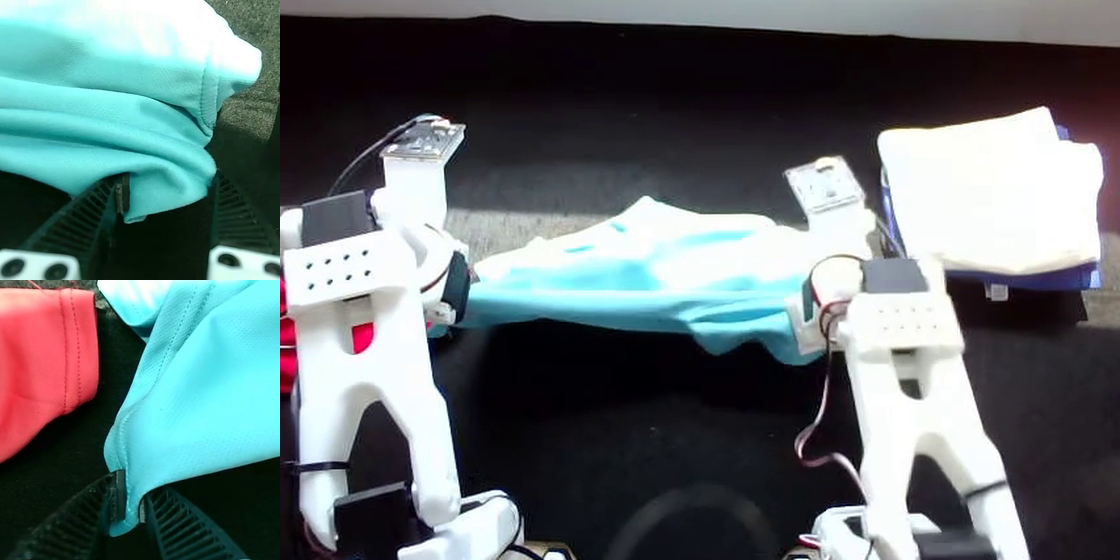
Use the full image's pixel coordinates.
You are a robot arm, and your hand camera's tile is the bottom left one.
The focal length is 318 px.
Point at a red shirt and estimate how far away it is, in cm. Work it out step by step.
Position in the image: (3, 378)
Endpoints: (19, 288), (19, 450)
Size in pixels = 450 - 288 = 162 px
Actual size ≈ 8.8 cm
Distance = focal length × actual size / size in pixels = 318 × 8.8 / 162 = 17.3 cm
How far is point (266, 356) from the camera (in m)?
0.158
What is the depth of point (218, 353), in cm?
15.4
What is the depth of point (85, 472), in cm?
20.9
